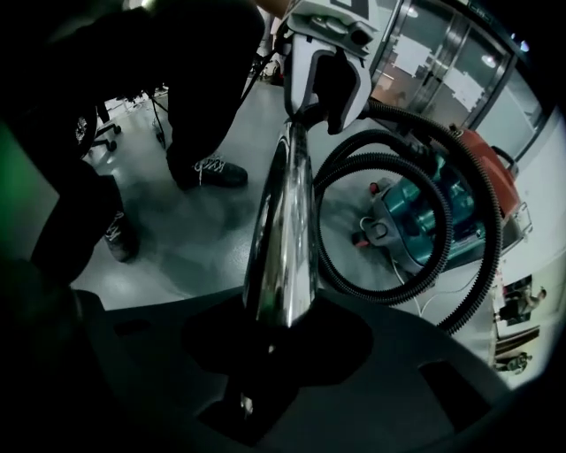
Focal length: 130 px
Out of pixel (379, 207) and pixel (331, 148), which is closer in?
pixel (379, 207)
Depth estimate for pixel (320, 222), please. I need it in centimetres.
approx. 42.6 centimetres
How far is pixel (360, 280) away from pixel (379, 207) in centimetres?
approx. 24.8 centimetres
